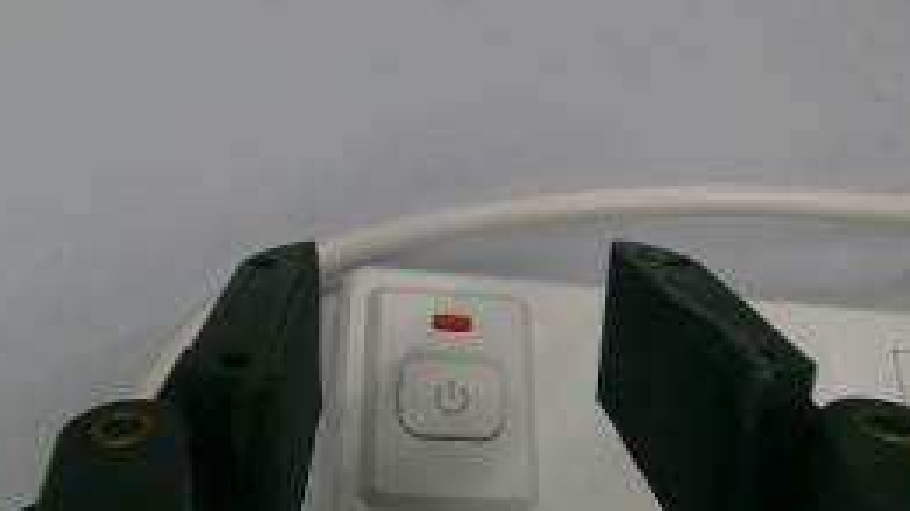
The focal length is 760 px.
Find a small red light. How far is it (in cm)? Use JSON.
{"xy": [446, 323], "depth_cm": 13.2}
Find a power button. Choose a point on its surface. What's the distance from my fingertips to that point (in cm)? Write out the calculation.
Where the fingertips would meet: at (481, 311), depth ≈ 11.2 cm
Power button: at (453, 393), depth ≈ 12.6 cm
Ahead = object depth − fingertip depth = 12.6 − 11.2 = 1.4 cm
Right of the fingertips ≈ -0.3 cm
Down from the fingertips ≈ 1.4 cm
Straight-line distance = √(ahead² + right² + down²) = √(1.4² + (-0.3)² + 1.4²) = 2.0 cm
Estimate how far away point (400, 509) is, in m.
0.12
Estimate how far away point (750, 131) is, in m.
0.20
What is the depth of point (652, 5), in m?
0.21
